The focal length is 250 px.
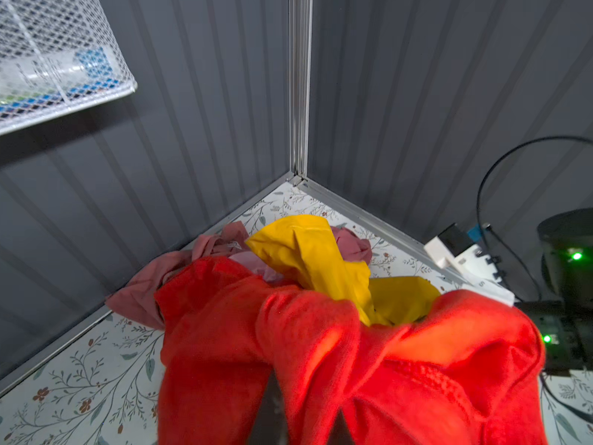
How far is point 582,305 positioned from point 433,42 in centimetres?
39.1

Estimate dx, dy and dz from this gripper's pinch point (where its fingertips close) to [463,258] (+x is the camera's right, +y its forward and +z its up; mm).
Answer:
(191, 190, 13)

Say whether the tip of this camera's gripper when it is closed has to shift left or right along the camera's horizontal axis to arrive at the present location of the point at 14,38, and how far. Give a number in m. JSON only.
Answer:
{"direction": "left", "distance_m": 0.229}

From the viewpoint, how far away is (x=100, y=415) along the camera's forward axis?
364mm

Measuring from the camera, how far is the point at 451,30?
380 mm

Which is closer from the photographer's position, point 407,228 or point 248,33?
point 248,33

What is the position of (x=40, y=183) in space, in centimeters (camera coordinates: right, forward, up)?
(-34.4, 33.6, 5.0)

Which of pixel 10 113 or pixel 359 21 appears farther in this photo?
pixel 359 21

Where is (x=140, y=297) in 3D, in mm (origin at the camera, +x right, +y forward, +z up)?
(-294, 470, -132)

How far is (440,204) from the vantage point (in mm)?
542

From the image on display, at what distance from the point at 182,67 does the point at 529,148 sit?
0.57 meters

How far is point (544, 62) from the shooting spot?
1.097 ft

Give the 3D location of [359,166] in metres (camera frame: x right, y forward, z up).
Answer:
(0.159, 0.633, 0.133)

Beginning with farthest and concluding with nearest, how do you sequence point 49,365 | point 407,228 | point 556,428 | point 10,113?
point 407,228 → point 49,365 → point 556,428 → point 10,113

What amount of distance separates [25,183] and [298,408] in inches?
17.56

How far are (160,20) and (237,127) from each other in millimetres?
215

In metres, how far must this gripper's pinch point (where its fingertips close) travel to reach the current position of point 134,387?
0.43

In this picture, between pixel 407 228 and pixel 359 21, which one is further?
pixel 407 228

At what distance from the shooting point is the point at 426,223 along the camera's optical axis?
1.939 feet

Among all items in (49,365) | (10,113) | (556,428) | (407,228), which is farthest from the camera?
(407,228)

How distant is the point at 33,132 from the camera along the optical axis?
12.14 inches

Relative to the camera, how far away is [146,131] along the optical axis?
1.336ft

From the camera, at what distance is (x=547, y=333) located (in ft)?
0.73

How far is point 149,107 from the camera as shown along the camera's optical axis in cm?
39.4

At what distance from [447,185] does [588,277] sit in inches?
13.63

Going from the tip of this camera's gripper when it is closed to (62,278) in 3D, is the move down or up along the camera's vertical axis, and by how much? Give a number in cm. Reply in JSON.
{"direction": "down", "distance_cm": 3.5}

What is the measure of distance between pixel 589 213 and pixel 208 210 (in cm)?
59.9
